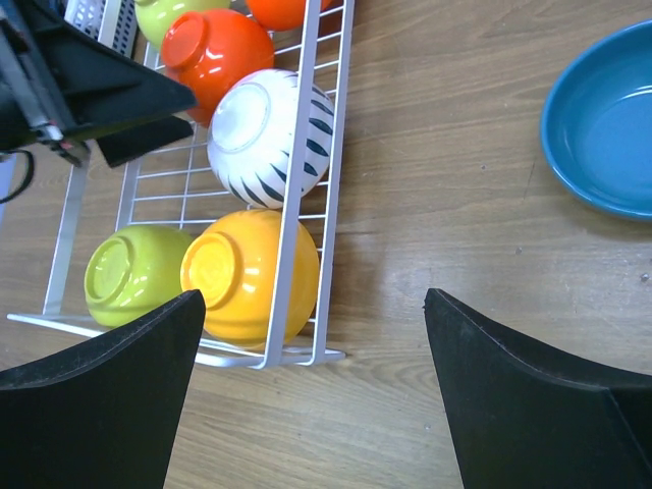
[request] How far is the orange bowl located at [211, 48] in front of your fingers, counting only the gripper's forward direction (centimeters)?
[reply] about 26.1 cm
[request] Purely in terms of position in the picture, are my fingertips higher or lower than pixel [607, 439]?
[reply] higher
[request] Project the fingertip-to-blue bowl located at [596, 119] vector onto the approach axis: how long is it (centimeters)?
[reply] about 14.5 cm
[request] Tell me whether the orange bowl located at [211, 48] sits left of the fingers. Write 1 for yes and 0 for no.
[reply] 1
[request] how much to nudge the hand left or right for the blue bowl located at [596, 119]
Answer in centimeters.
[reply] right 18.0 cm
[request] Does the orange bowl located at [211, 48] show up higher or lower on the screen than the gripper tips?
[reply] higher
